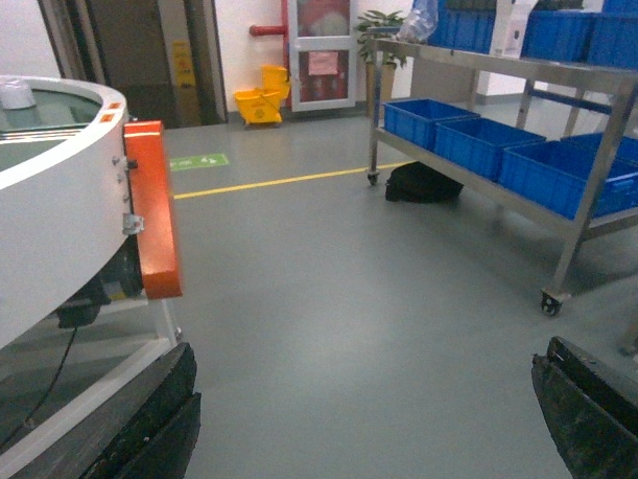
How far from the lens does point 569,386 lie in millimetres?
87

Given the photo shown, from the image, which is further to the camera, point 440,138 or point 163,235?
point 440,138

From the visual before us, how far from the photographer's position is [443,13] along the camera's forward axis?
81.74 inches

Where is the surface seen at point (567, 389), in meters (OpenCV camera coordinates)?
(0.053, 0.032, 0.088)

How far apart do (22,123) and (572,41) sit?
6.232 feet

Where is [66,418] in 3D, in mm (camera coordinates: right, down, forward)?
(-646, 460, 1088)

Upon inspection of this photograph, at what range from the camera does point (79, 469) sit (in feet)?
0.210

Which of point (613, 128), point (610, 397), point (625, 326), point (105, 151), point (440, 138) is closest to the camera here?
point (610, 397)

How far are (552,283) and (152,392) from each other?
180.3 cm

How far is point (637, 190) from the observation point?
1.572 m

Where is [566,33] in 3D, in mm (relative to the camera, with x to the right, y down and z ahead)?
(971, -808, 1649)

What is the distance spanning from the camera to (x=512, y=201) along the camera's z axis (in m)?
1.733

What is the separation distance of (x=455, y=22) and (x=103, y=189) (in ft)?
5.949

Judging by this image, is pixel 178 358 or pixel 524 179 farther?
pixel 524 179

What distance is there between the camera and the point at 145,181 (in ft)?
3.418

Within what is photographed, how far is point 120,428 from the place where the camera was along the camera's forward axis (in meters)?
0.072

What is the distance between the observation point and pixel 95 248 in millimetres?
881

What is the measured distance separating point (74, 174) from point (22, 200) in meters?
0.127

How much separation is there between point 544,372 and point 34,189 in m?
0.822

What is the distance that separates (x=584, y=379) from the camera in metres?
0.082

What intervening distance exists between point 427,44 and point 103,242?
193.0 centimetres

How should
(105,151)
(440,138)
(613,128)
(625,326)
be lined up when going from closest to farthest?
(105,151), (613,128), (625,326), (440,138)

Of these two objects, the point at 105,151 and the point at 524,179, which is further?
the point at 524,179
